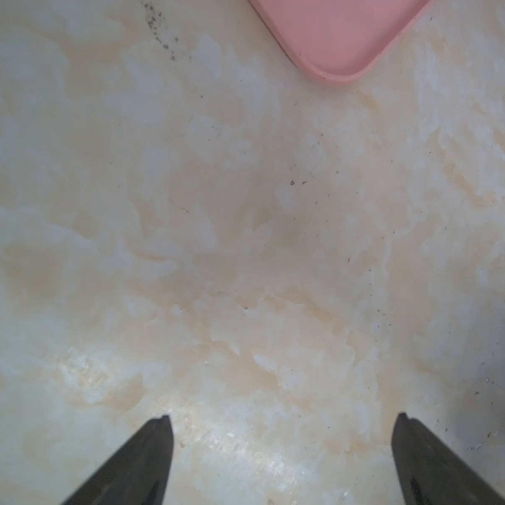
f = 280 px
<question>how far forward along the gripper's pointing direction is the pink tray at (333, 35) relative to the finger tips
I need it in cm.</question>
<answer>14.4 cm</answer>
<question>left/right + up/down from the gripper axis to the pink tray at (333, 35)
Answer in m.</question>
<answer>0.038 m right, 0.124 m up</answer>
